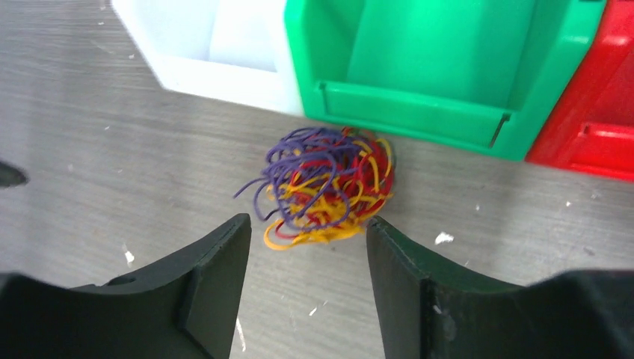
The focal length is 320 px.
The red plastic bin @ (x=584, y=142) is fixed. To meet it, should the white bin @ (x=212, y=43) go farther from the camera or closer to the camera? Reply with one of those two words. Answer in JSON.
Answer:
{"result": "closer"}
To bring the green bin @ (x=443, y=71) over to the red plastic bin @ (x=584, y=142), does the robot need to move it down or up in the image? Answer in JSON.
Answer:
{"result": "down"}
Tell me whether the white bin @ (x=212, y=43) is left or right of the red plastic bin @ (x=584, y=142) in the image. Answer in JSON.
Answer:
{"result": "left"}
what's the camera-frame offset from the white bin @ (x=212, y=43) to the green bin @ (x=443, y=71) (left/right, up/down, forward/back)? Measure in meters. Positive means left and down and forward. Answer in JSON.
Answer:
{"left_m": -0.160, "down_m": 0.045, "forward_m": -0.064}
